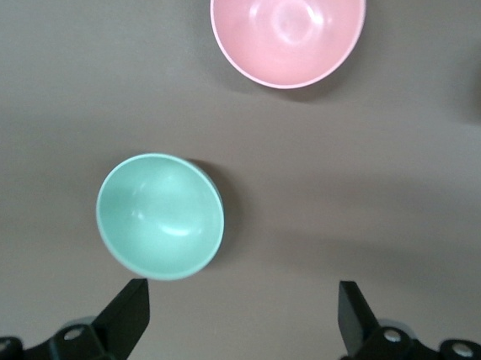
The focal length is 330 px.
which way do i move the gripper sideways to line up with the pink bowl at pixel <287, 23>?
Right.
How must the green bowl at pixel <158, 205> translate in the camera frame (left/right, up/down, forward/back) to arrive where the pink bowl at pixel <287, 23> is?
Right 0.148 m / up 0.190 m / back 0.058 m.
